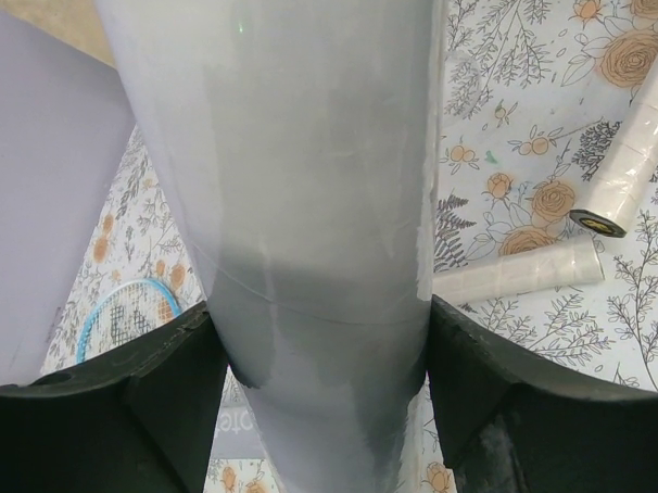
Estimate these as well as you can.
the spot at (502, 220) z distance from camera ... 12.2in
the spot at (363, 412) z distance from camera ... 4.5in
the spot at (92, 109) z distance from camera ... 23.9in
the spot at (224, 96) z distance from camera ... 2.4in
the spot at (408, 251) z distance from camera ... 3.4in
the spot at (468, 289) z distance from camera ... 11.6in
